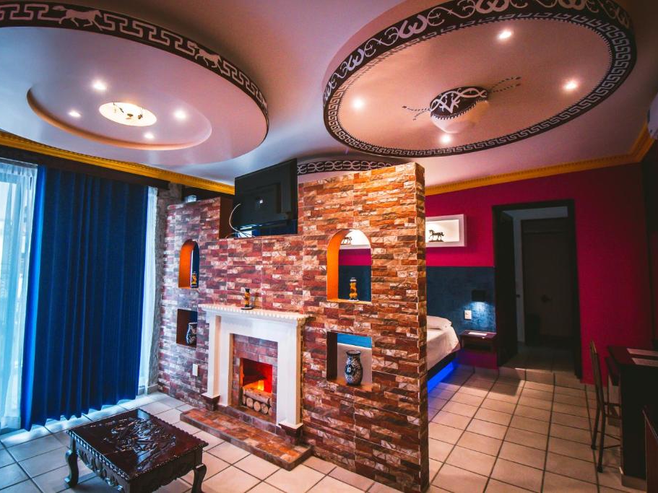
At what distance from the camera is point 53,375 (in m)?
3.33

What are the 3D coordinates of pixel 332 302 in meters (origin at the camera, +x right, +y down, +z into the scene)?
(0.03, 0.49, 2.88)

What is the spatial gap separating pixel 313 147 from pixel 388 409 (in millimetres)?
2720

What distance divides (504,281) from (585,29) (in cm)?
461

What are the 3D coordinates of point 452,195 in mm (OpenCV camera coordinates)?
(2022, -844, 5457)

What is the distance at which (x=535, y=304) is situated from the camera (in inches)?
279

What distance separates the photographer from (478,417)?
144 inches

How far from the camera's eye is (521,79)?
197 cm

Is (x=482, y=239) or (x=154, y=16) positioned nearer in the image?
(x=154, y=16)

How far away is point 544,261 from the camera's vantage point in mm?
6973

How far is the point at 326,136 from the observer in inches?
132

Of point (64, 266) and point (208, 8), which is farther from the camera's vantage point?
point (64, 266)

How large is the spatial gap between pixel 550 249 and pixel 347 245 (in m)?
4.33

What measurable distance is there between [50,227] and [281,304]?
2617 millimetres

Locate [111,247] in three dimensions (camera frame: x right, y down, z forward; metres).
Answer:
(-2.66, 0.02, 3.86)

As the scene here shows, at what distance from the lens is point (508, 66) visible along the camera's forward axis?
185cm

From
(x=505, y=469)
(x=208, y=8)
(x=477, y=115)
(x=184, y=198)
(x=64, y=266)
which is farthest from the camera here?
(x=184, y=198)

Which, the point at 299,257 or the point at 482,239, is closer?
the point at 299,257

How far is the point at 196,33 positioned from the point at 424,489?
3396 millimetres

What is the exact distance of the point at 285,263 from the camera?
3.22 meters

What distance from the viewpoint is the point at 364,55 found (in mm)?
1694

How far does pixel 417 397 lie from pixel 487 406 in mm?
2094

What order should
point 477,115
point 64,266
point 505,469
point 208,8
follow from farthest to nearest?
point 64,266
point 505,469
point 477,115
point 208,8
